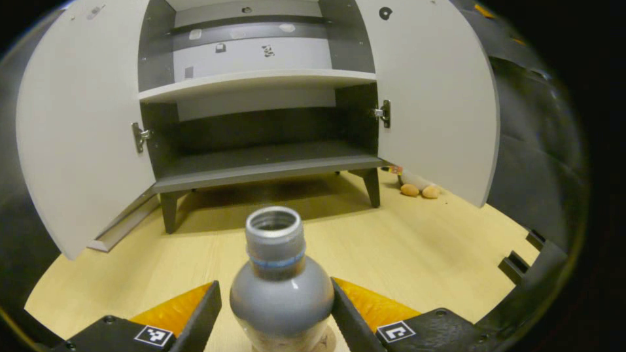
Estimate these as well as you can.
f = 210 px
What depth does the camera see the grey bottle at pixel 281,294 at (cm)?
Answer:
Somewhere near 8.4 centimeters.
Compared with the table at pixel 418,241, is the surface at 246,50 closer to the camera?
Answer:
no
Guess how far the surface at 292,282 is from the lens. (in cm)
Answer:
Estimated at 8.8 centimeters.
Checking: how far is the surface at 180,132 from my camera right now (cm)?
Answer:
Approximately 47.8 centimeters.
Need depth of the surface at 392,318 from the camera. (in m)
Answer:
I'd say 0.079 meters.
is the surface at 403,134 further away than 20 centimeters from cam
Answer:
yes
